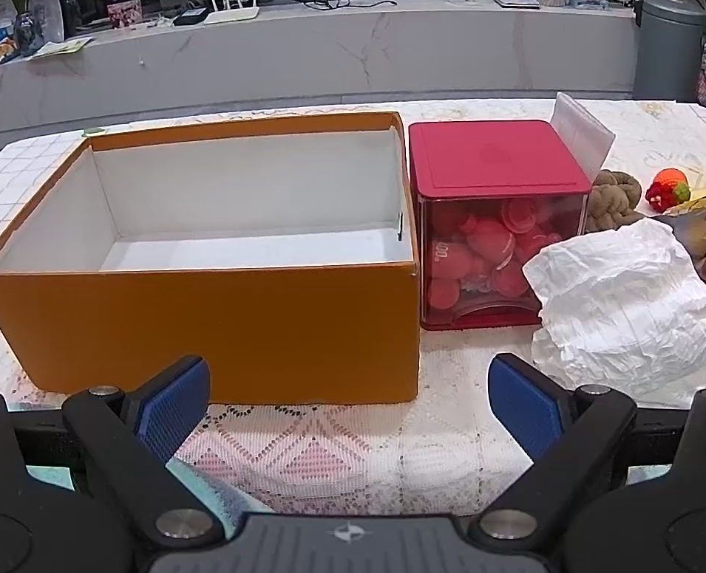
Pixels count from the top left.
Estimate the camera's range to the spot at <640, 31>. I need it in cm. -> 159.4 cm
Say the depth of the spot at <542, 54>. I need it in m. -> 1.757 m
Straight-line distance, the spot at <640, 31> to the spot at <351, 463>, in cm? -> 186.8 cm
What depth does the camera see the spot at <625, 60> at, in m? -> 1.743 m
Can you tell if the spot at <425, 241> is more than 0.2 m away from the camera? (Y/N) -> Y
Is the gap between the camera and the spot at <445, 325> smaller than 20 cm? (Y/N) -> N
